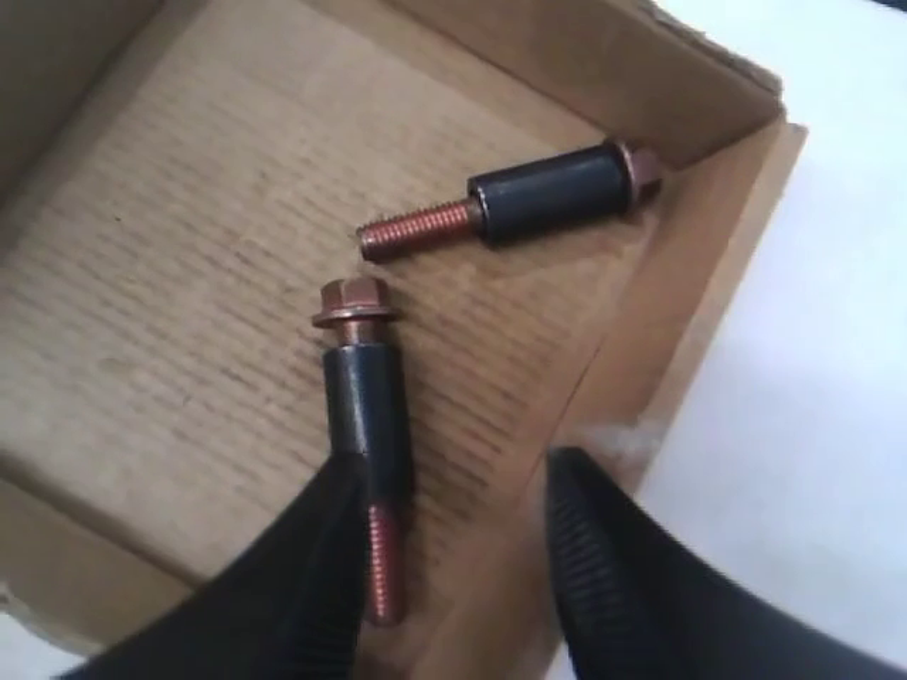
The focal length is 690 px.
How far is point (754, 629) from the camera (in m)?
0.067
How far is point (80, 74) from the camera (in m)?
0.161
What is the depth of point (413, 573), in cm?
15.8
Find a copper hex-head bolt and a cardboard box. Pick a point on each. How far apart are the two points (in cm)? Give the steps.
Copper hex-head bolt: at (593, 183), depth: about 16.4 cm
Cardboard box: at (184, 223), depth: about 16.8 cm
Difference across the image: about 9.8 cm
Depth difference = 16.8 - 16.4 = 0.4 cm
Total distance = sqrt(difference across the image^2 + depth difference^2) = sqrt(9.8^2 + 0.4^2) = 9.8 cm
